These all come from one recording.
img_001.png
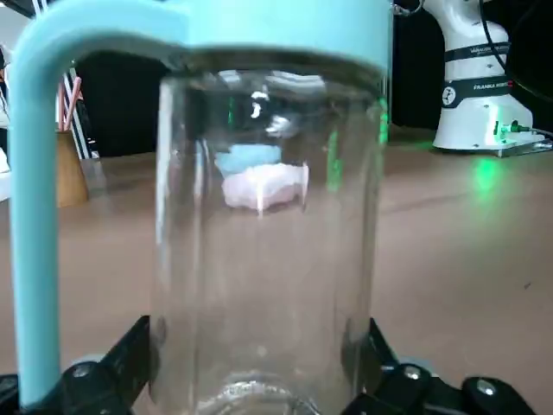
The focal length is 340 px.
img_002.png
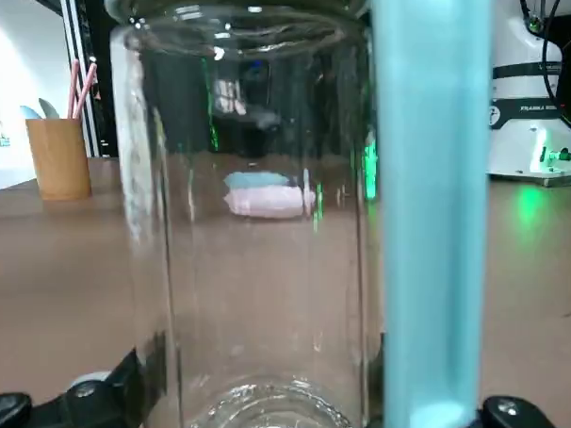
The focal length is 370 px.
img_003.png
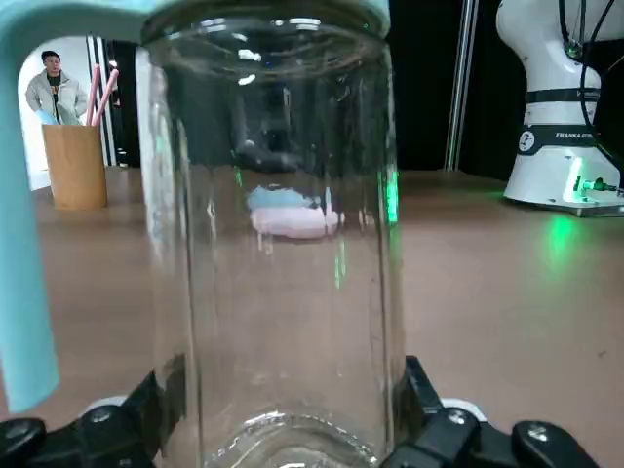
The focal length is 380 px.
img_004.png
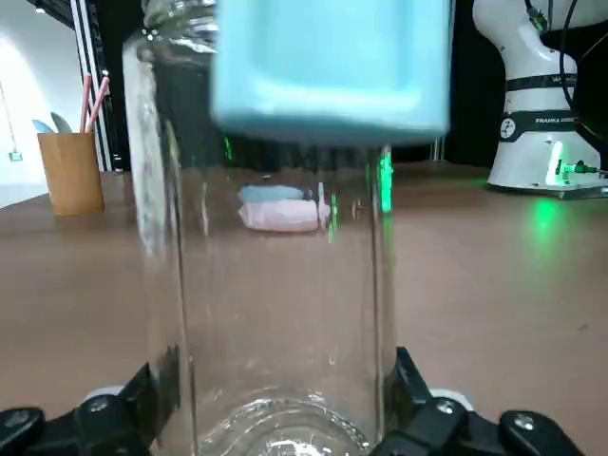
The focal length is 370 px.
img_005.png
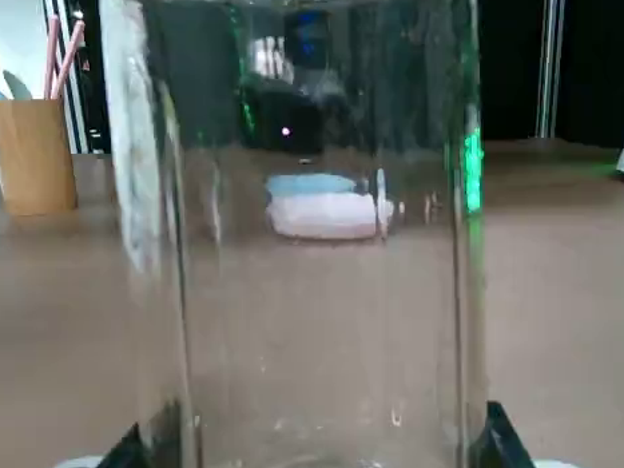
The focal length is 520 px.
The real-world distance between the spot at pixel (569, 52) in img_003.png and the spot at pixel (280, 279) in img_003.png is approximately 0.769 meters.
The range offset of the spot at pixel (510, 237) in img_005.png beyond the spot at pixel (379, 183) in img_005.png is 0.349 meters.
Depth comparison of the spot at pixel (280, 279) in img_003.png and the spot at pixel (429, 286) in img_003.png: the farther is the spot at pixel (429, 286) in img_003.png.
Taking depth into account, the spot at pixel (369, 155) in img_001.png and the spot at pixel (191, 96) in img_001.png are 0.059 meters apart.
